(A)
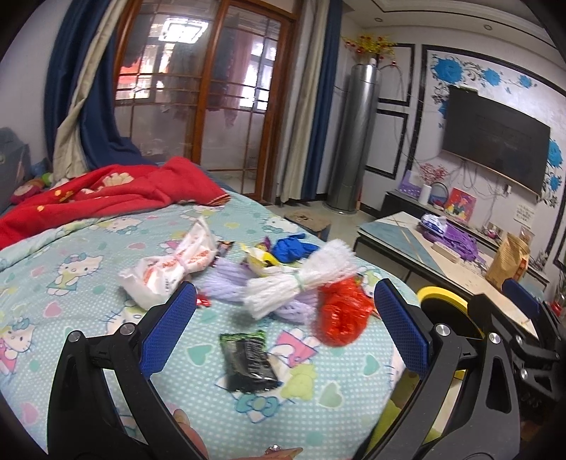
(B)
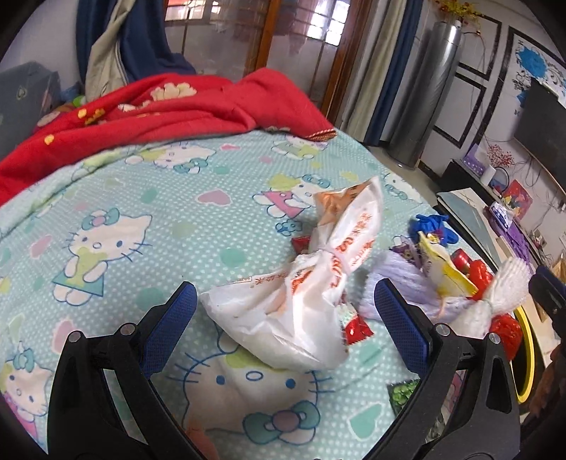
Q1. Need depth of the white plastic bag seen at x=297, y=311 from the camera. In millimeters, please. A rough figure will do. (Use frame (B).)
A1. 109

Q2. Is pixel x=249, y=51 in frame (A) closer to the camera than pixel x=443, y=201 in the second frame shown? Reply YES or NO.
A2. NO

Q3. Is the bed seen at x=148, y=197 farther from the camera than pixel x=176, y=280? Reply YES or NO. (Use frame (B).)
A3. YES

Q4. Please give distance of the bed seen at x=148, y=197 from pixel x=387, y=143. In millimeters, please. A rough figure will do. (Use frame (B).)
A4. 2600

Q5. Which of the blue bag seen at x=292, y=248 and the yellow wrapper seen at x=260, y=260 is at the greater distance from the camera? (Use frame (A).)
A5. blue bag

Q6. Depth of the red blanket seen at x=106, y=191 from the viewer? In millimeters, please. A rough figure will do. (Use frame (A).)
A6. 412

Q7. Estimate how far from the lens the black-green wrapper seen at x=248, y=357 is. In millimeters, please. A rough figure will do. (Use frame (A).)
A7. 182

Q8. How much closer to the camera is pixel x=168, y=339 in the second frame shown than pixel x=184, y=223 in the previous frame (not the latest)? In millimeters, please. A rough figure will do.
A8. 381

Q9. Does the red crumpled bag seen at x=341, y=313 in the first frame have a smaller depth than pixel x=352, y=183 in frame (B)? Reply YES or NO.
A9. YES

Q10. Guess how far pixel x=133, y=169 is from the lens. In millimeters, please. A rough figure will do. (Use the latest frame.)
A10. 235

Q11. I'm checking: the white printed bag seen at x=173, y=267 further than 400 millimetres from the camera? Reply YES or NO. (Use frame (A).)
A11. NO

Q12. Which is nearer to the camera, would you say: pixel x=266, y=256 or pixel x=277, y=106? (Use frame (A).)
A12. pixel x=266, y=256

